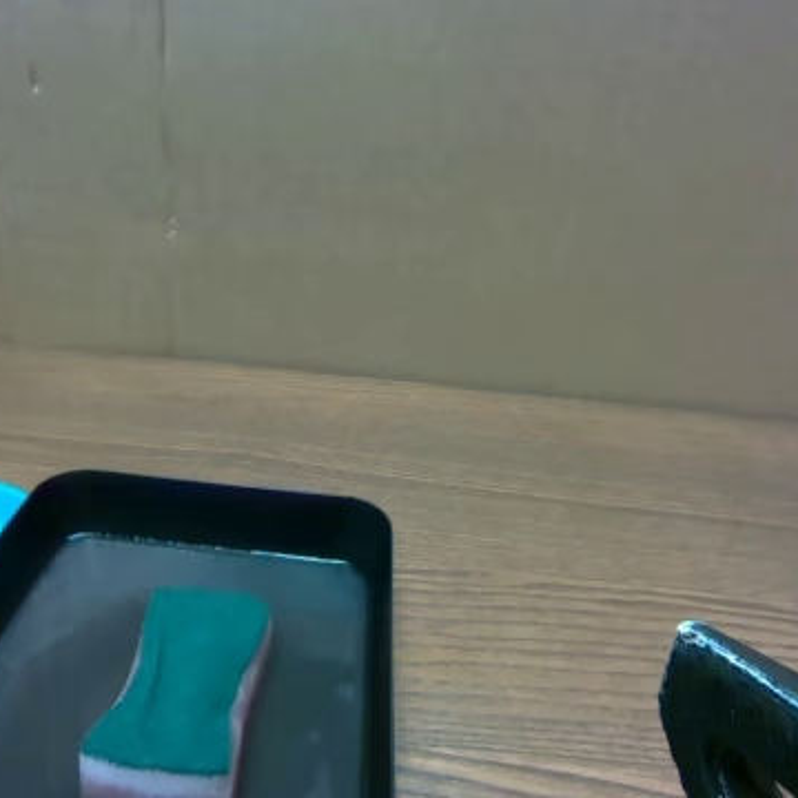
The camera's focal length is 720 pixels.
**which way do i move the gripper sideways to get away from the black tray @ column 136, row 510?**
right

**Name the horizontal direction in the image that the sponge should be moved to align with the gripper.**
right

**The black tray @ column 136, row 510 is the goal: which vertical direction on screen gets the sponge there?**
up

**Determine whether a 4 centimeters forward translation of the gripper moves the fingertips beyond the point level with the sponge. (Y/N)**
N

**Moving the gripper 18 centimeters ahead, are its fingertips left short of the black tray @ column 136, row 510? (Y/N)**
Y

